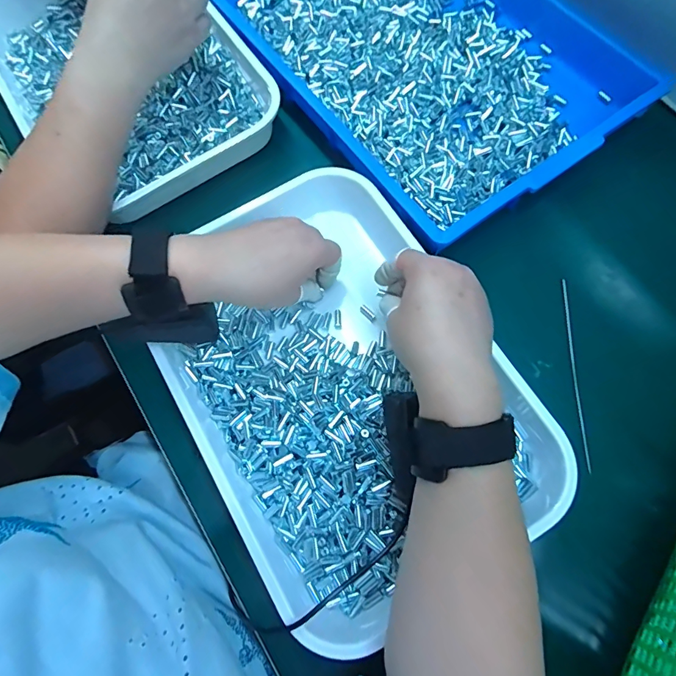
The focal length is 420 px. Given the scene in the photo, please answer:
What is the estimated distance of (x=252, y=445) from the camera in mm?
325

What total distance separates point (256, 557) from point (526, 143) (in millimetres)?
439

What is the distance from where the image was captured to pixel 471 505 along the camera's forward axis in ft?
0.823

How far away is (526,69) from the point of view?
446mm

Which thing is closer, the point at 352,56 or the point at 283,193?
the point at 283,193

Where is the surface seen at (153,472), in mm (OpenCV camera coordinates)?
(-198, 145, 443)

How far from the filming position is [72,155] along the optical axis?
0.335 m

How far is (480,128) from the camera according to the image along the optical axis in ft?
1.432

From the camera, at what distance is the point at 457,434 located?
23.1 cm

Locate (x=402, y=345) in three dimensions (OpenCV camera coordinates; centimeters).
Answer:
(4.2, 0.5, 27.0)

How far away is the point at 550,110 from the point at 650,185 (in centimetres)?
13.5

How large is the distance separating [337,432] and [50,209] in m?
0.298

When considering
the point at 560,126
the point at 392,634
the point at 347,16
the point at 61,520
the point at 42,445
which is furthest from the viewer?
the point at 42,445

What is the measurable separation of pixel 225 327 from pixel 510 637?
0.989 feet

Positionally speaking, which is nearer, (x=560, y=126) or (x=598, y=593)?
(x=598, y=593)

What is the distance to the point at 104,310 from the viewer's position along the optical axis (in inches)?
11.10

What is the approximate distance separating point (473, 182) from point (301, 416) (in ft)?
0.919

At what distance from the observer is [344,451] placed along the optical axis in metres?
0.322

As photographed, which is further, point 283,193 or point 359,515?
point 283,193

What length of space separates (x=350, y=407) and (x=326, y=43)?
402mm

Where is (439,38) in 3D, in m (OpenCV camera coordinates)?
(0.110, -0.324, 0.457)

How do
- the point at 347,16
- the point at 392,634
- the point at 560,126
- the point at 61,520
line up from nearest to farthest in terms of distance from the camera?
the point at 392,634 < the point at 61,520 < the point at 560,126 < the point at 347,16

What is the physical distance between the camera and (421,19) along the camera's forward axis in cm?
48.4
